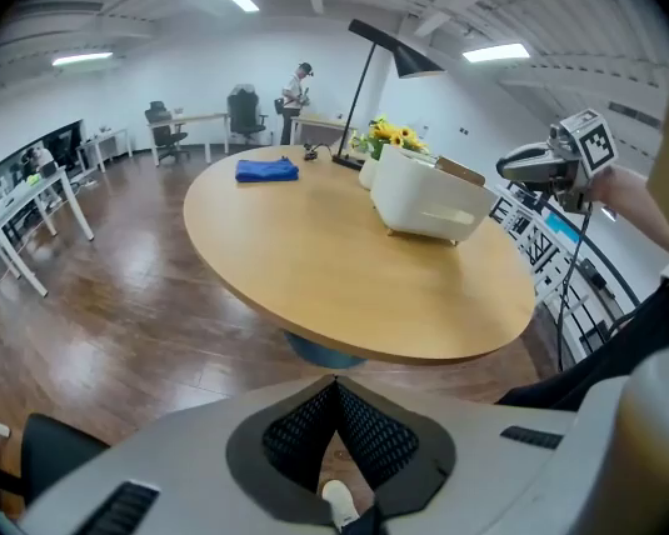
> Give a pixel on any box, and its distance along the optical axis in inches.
(x=428, y=196), 9.9 inches
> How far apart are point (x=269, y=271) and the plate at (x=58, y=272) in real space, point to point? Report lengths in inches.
not in frame
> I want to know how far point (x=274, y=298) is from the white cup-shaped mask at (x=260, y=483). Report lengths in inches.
white cup-shaped mask not found
